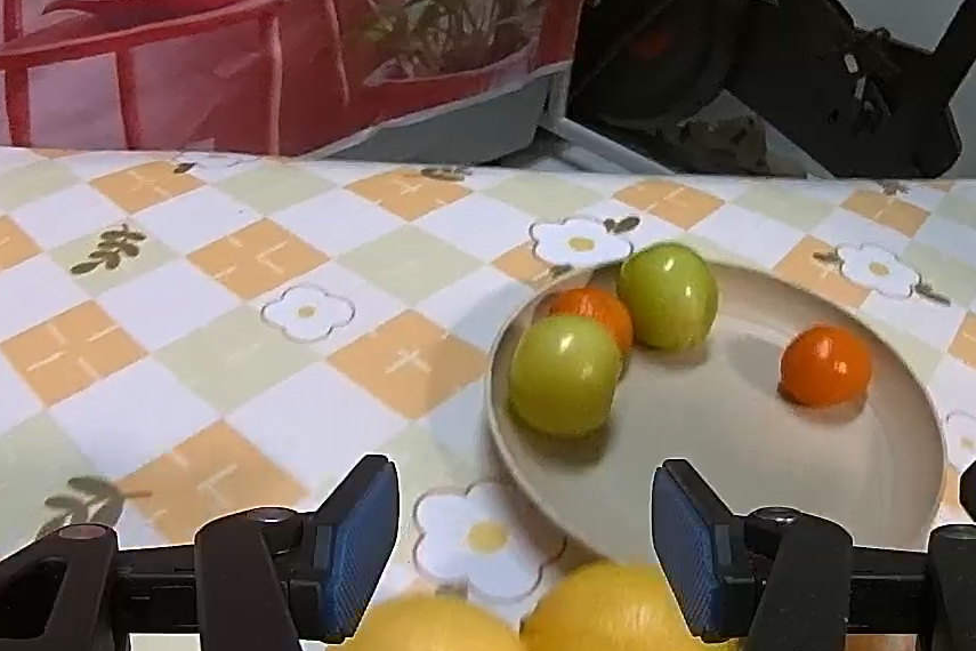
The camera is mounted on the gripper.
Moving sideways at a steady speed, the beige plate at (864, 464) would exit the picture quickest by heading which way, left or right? Right
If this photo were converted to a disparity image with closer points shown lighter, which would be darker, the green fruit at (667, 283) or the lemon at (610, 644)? The green fruit
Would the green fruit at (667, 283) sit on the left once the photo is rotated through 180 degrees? Yes
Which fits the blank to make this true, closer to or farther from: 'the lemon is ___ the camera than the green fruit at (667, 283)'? Closer to
